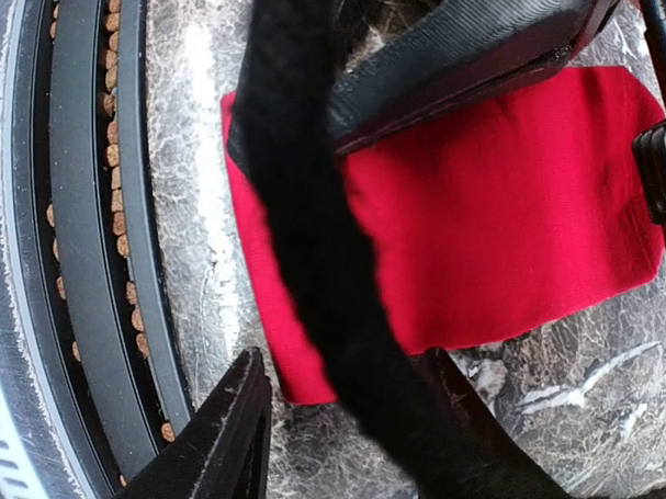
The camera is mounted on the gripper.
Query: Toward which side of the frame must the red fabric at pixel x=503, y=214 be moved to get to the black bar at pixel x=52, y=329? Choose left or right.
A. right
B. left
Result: B.
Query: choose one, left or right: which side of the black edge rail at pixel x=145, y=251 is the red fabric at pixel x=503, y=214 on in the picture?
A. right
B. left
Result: A.
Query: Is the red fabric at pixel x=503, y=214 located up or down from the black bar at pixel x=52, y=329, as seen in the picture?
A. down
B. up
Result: B.
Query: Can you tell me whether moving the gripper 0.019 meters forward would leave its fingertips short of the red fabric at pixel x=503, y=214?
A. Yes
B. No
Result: A.
